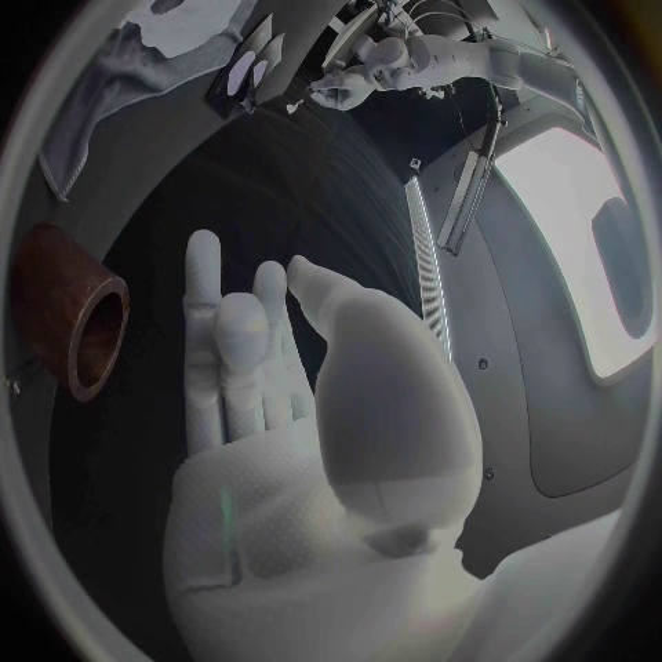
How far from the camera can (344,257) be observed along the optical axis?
100.5 centimetres

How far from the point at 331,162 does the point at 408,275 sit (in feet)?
3.371

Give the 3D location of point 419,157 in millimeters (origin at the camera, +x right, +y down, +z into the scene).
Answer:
(1390, -2032, 2076)

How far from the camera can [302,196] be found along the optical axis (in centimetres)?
89.3

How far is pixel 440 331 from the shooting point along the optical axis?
1.449 meters

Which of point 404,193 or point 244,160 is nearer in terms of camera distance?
point 244,160

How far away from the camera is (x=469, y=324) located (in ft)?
4.062

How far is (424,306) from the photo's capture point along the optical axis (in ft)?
5.325

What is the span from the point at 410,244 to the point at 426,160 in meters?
1.390

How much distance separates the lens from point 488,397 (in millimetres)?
961

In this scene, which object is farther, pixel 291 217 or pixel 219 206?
pixel 291 217

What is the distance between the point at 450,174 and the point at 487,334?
5.779 feet

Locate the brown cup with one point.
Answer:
[76,333]

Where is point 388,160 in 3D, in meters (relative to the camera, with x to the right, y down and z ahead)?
(0.940, -2.033, 2.250)

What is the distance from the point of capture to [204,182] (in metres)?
0.559

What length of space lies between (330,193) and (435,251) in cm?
132.6

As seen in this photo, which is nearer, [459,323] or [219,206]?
[219,206]

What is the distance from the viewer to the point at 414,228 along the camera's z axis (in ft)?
6.591
